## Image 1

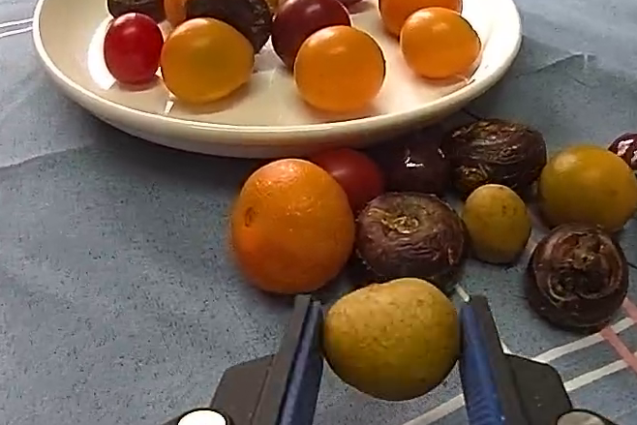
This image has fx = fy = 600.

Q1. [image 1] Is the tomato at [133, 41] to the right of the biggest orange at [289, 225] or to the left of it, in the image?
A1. Left

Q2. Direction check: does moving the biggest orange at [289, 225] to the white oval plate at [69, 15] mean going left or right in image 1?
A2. Left

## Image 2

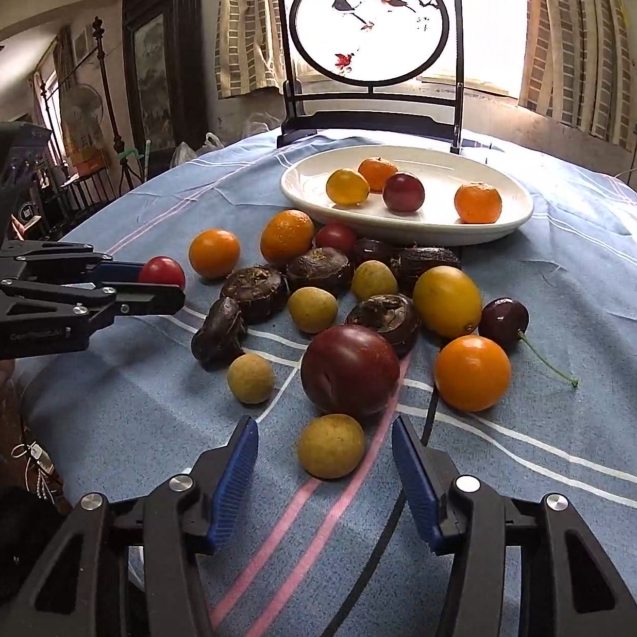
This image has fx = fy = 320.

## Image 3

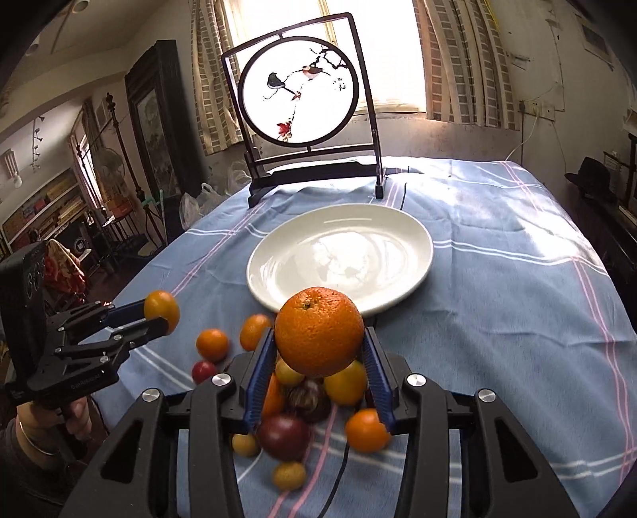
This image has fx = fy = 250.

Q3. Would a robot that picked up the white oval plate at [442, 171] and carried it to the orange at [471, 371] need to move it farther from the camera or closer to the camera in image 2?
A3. Closer

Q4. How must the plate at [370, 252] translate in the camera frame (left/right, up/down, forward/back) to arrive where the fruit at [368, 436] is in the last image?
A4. Left: 1.5 inches, down: 5.7 inches and back: 8.2 inches

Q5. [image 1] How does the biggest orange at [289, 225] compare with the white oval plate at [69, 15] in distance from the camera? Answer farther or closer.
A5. Closer

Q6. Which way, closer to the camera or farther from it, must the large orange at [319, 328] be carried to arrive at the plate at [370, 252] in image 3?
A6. Farther

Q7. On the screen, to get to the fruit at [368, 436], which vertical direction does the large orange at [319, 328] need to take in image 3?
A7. Down

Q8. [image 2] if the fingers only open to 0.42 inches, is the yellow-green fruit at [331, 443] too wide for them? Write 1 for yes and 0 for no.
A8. 1

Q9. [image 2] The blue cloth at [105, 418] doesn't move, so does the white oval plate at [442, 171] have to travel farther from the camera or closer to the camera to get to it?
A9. Closer

